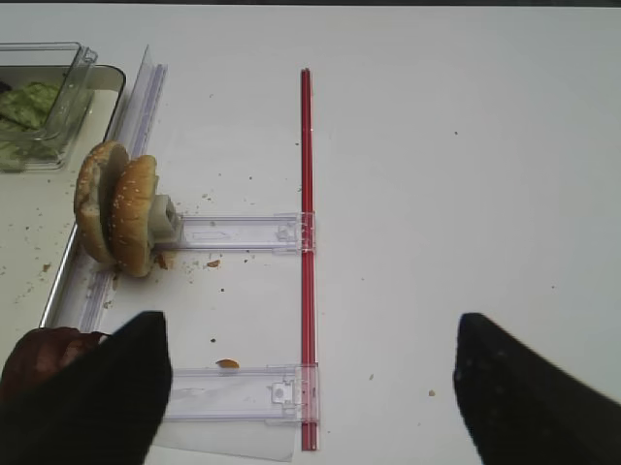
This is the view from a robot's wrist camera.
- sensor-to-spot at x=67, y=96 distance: 0.42 meters
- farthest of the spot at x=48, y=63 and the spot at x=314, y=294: the spot at x=48, y=63
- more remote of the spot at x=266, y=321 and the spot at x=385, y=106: the spot at x=385, y=106
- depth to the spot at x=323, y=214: 0.40 meters
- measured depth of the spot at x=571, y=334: 0.34 meters
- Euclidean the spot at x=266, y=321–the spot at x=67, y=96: 0.27 meters
